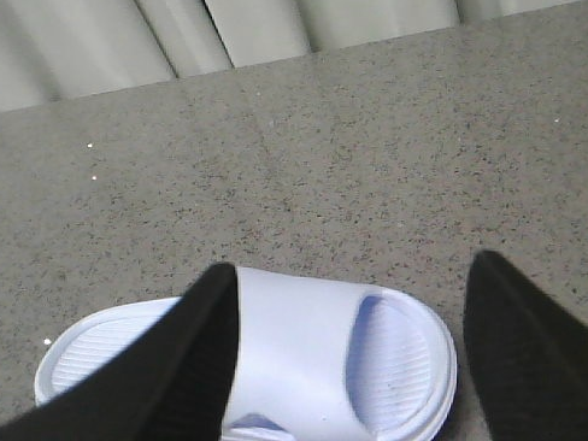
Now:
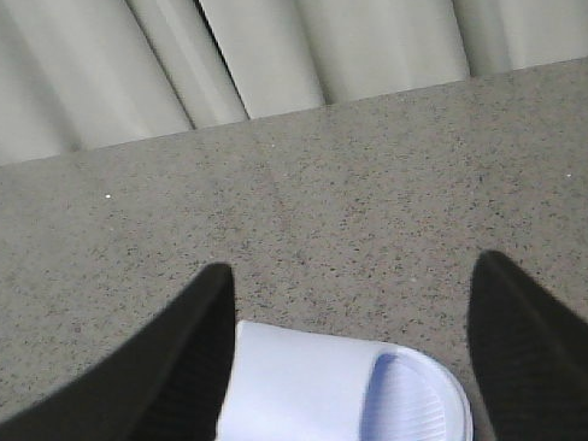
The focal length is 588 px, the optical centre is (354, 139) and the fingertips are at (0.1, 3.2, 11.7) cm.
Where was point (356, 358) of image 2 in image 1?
[341, 300]
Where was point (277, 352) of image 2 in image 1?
[263, 295]
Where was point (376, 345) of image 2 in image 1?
[362, 287]
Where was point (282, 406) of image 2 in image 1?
[268, 348]
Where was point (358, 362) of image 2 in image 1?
[344, 304]
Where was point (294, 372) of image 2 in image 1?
[280, 314]
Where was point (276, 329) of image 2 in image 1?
[263, 273]
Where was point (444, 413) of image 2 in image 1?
[429, 352]
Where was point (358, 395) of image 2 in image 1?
[344, 337]
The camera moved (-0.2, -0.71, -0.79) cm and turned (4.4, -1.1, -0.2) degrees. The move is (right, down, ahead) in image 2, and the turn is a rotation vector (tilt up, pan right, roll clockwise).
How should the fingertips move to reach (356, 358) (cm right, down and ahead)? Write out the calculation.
Same point in image 1: (341, 300)
Lens distortion: small
With the camera's turn undone = (341, 300) rotated by (-4.4, 1.1, 0.2) degrees = (351, 350)
Shift in y = 350 - 358 = -8 px, too small to triangulate
Estimated depth: about 30.7 cm
Right of the camera = (x - centre x) * depth / focal length = (356 - 354) * 30.7 / 588 = 0.1 cm
Down from the camera = (y - centre y) * depth / focal length = (358 - 139) * 30.7 / 588 = 11.4 cm
From the fingertips = (right, down, depth) - fingertips = (0.1, 11.4, 30.7) - (0.1, 3.2, 11.7) = (0.0, 8.2, 19.0) cm
Is that point where the fingertips would close? no
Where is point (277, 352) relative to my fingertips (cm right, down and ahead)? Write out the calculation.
Same point in image 1: (263, 295)
Lens distortion: small
With the camera's turn undone = (263, 295) rotated by (-4.4, 1.1, 0.2) degrees = (272, 344)
Shift in y = 344 - 352 = -8 px, too small to triangulate
Estimated depth: about 31.2 cm
Right of the camera = (x - centre x) * depth / focal length = (277 - 354) * 31.2 / 588 = -4.1 cm
Down from the camera = (y - centre y) * depth / focal length = (352 - 139) * 31.2 / 588 = 11.3 cm
From the fingertips = (right, down, depth) - fingertips = (-4.1, 11.3, 31.2) - (0.1, 3.2, 11.7) = (-4.2, 8.1, 19.5) cm
Is that point where the fingertips would close? no
